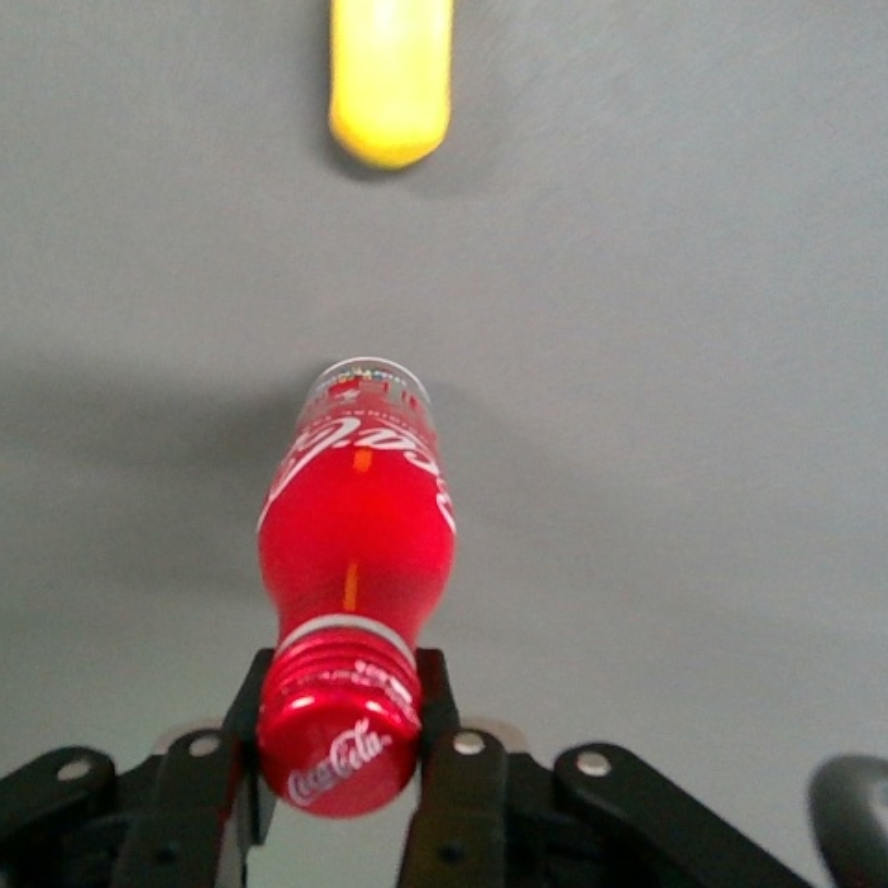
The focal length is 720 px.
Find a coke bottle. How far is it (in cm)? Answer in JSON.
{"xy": [354, 526], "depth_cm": 15.8}
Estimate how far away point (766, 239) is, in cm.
30.8
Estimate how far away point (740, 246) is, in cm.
30.8
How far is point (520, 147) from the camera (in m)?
0.291
